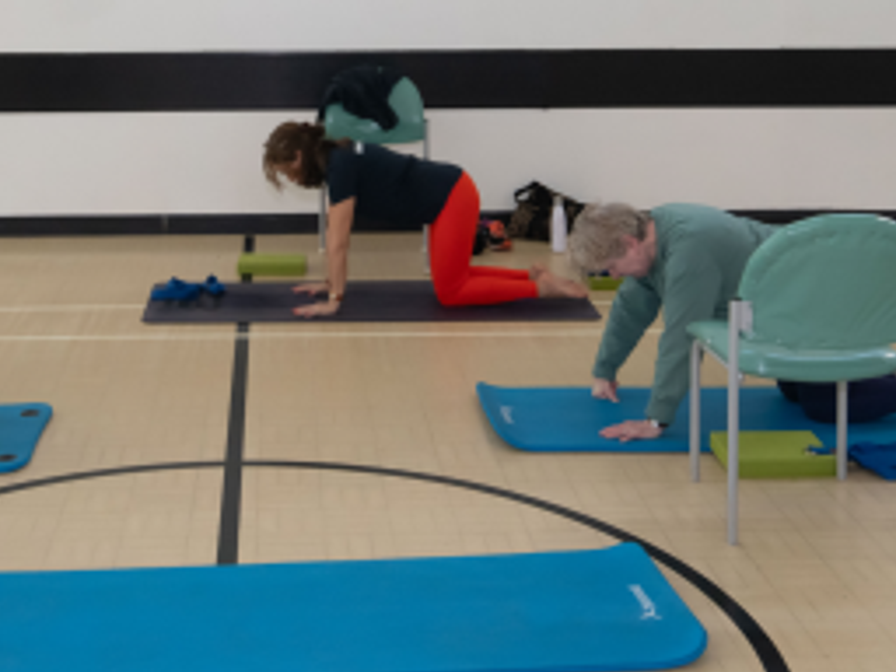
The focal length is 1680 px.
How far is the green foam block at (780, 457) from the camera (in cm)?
434.8
